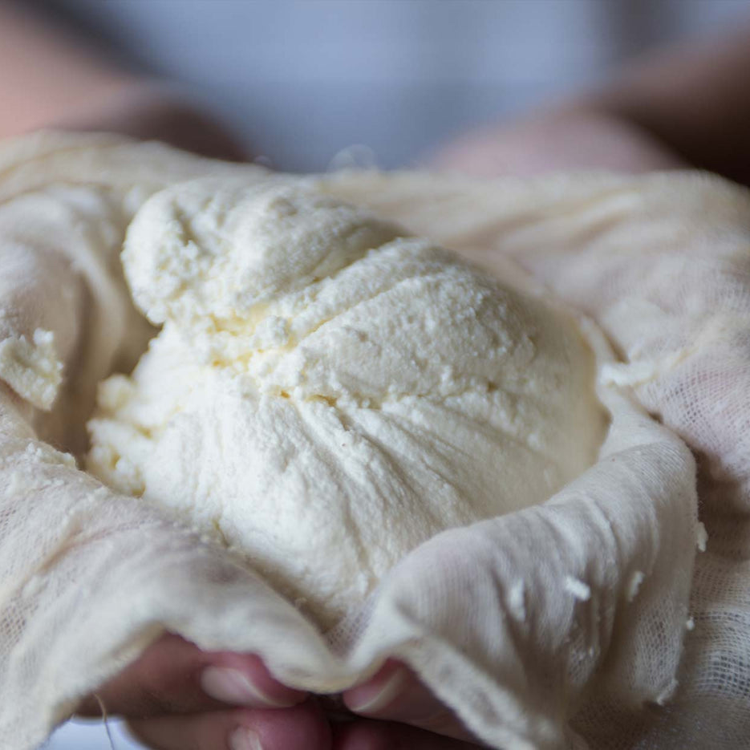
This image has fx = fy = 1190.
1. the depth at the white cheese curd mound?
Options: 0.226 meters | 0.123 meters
0.226 meters
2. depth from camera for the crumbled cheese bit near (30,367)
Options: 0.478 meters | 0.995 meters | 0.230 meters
0.230 meters
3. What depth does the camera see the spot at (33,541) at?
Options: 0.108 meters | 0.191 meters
0.191 meters
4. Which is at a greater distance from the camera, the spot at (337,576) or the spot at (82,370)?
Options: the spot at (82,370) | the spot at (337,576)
the spot at (82,370)
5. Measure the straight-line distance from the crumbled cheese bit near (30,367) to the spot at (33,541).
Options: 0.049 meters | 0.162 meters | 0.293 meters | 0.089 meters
0.049 meters
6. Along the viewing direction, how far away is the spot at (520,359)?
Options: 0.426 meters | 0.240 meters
0.240 meters
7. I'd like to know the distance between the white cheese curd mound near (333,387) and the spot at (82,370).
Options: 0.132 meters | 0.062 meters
0.062 meters
